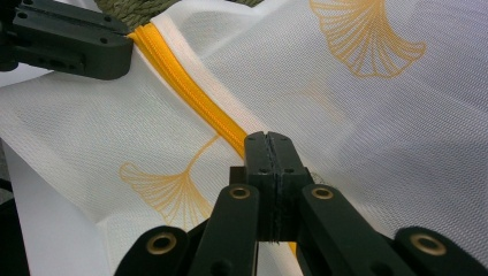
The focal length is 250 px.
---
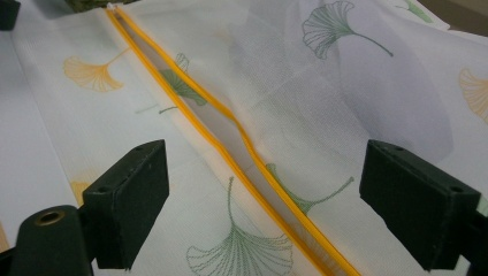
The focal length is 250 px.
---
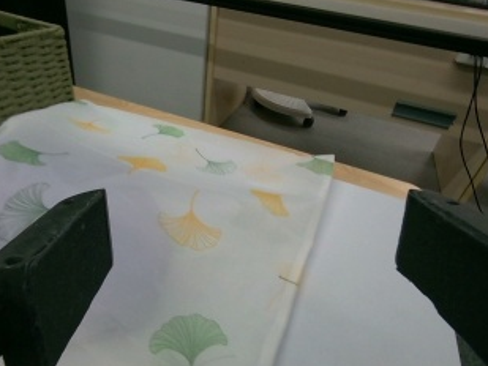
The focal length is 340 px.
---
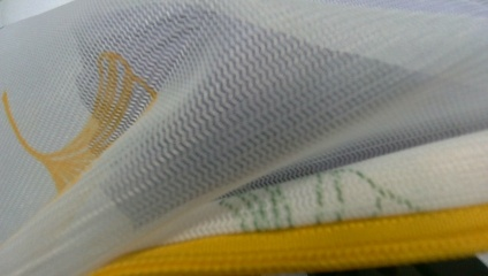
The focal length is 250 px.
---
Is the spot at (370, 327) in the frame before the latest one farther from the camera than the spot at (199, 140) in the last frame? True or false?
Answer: True.
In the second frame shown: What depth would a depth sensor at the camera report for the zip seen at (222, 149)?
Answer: 166 mm.
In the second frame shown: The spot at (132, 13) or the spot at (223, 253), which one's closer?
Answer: The spot at (223, 253).
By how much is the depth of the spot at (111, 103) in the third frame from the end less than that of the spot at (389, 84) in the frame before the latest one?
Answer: 1121 mm.
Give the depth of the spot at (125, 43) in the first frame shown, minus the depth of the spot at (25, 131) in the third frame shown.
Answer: -322 mm.
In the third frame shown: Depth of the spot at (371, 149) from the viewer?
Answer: 1797 mm.
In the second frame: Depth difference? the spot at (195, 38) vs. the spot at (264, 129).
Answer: 70 mm.
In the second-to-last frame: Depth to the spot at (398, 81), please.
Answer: 1284 mm.
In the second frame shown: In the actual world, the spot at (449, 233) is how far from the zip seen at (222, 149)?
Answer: 124 mm.
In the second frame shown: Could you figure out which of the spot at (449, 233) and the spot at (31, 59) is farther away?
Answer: The spot at (31, 59).
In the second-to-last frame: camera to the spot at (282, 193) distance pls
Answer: 398 mm.
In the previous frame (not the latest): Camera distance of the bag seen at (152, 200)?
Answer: 361 mm.
